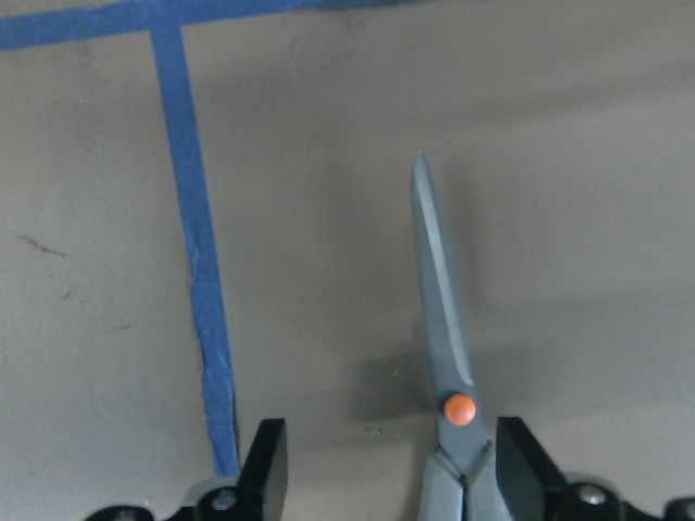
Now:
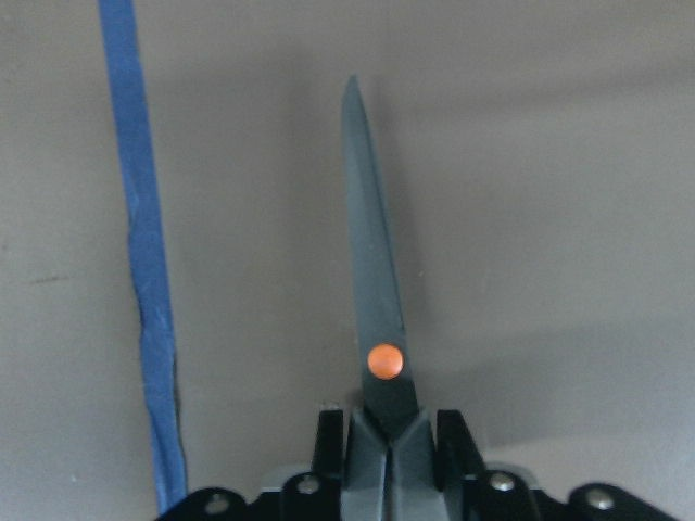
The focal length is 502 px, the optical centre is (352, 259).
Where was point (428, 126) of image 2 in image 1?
[455, 178]
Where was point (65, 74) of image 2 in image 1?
[132, 147]
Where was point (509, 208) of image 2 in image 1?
[533, 249]
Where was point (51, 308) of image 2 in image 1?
[124, 352]
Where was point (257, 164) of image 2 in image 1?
[302, 219]
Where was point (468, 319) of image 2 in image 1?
[498, 351]
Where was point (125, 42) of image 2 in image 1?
[183, 117]
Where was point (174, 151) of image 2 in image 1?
[228, 210]
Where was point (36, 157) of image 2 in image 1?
[109, 221]
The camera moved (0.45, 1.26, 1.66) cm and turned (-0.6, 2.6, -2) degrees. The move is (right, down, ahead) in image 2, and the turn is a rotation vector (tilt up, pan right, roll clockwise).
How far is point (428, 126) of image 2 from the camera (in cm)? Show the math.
Same point in image 1: (455, 178)
Lens distortion: small
Corrected for the turn = (455, 178) rotated by (0.6, -2.6, 2) degrees = (434, 177)
Disparity in y = 177 - 126 = 51 px
Pixels from centre = 177 - 259 = -82 px
Depth = (focal length · move down - pixels from centre · move ahead) / disparity = (502 · 1.26 - (-82) · 1.66) / 51 = (632.52 - (-136.12)) / 51 = 768.64 / 51 = 15.1 cm
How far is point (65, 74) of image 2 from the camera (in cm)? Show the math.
Same point in image 1: (132, 147)
Lens distortion: small
Corrected for the turn = (132, 147) rotated by (0.6, -2.6, 2) degrees = (108, 131)
Disparity in y = 131 - 74 = 57 px
Pixels from centre = 131 - 259 = -128 px
Depth = (focal length · move down - pixels from centre · move ahead) / disparity = (502 · 1.26 - (-128) · 1.66) / 57 = (632.52 - (-212.48)) / 57 = 845 / 57 = 14.8 cm
